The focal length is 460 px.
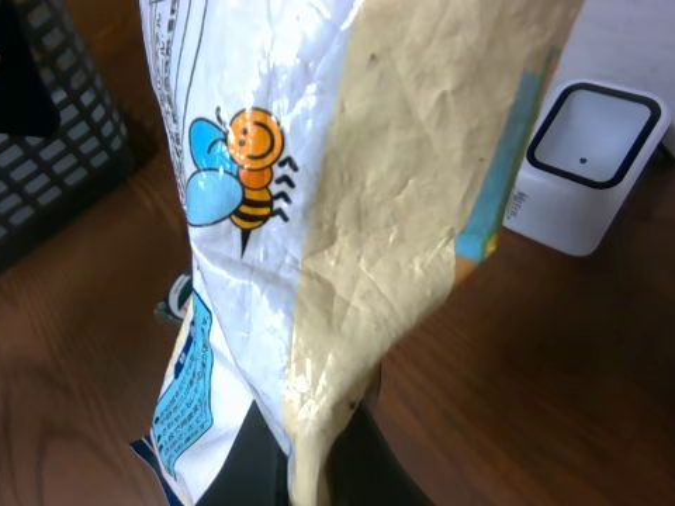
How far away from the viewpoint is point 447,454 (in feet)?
1.108

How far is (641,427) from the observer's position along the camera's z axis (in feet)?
1.090

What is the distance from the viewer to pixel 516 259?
0.418 m

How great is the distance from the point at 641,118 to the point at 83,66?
0.508 m

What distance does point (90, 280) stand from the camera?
475mm

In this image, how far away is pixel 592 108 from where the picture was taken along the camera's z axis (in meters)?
0.395

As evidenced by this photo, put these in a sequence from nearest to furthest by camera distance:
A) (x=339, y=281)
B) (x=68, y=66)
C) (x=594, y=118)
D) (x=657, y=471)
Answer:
(x=339, y=281)
(x=657, y=471)
(x=594, y=118)
(x=68, y=66)

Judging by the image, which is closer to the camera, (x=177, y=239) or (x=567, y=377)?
(x=567, y=377)

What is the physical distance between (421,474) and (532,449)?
0.079 metres

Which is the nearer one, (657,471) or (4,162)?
(657,471)

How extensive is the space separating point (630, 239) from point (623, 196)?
0.224 feet

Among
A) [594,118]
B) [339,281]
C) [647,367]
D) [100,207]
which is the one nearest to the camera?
[339,281]

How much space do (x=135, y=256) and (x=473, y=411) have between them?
36.8 cm

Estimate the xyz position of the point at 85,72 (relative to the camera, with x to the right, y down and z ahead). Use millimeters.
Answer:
(-261, -187, 445)

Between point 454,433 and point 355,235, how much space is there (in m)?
0.316

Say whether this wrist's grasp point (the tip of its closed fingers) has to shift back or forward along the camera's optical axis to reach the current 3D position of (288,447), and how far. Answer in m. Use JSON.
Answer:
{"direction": "back", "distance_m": 0.026}

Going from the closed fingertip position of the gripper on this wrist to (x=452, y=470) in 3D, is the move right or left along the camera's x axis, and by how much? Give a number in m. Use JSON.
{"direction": "right", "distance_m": 0.090}

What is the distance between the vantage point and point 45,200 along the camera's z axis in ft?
1.581

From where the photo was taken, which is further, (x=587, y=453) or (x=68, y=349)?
(x=68, y=349)

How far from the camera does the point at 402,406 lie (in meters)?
0.361

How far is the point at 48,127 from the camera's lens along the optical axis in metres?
0.234

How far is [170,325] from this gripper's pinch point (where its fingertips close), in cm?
37.1

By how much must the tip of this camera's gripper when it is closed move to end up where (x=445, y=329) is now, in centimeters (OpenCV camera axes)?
(9.8, 2.9, 29.6)

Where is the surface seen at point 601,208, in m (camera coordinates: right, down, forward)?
(0.202, -0.034, 0.370)

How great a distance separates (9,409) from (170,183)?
0.960ft

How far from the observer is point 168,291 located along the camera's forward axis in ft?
1.483

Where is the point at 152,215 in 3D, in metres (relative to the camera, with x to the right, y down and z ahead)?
(-0.217, -0.044, 0.515)
